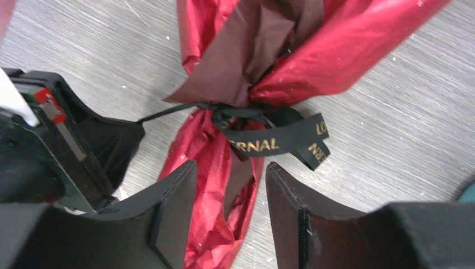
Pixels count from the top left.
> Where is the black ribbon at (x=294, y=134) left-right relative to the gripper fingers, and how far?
Right by 5.2 centimetres.
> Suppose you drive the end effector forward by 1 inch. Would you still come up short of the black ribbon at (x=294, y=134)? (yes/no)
Yes.
